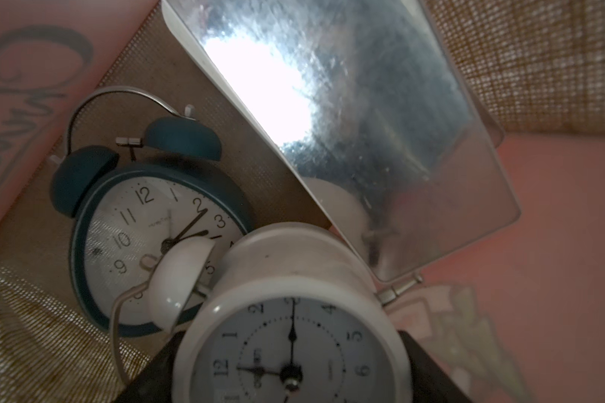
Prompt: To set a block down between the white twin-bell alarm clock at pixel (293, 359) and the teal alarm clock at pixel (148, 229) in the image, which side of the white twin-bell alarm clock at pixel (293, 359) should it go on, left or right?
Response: left

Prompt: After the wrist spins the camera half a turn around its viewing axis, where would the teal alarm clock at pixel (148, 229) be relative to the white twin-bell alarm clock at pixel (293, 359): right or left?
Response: right

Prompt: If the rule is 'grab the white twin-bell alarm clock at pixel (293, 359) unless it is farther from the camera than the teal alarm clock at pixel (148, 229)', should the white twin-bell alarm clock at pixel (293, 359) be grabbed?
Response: yes

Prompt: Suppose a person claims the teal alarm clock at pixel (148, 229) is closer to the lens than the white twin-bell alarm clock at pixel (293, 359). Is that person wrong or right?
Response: wrong

